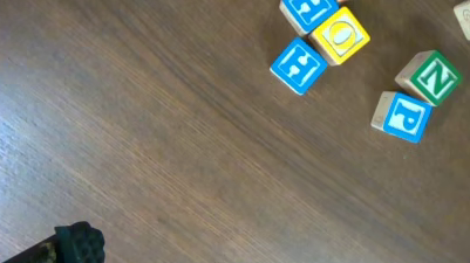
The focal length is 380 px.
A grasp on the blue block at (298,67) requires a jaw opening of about 30 mm.
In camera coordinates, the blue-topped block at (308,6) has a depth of 269 mm.
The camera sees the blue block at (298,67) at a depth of 271 mm.
